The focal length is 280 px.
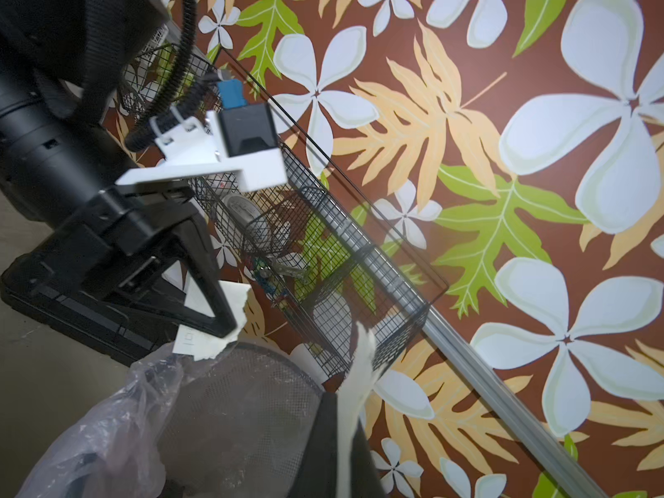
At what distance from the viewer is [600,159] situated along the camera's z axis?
335 millimetres

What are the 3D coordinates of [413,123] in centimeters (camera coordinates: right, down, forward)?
(12.2, -17.5, 41.6)

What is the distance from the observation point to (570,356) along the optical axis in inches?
14.46

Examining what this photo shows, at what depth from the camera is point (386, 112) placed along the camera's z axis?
0.43 meters

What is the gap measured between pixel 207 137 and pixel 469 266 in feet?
1.22

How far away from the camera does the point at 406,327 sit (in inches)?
16.20

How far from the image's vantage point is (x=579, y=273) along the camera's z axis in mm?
354

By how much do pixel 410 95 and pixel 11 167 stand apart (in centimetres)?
42.7

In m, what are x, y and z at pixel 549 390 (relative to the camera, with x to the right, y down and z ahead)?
(0.300, 0.181, 0.380)

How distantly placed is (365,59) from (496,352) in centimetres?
45.7

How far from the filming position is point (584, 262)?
351 millimetres

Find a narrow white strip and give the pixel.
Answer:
[363,357]

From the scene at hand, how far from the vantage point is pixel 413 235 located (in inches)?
16.98

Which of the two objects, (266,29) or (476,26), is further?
(266,29)

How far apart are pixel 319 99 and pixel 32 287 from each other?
0.44 meters

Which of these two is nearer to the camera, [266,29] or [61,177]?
[61,177]

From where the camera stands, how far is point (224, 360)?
27.9 cm

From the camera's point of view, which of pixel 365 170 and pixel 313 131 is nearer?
pixel 365 170
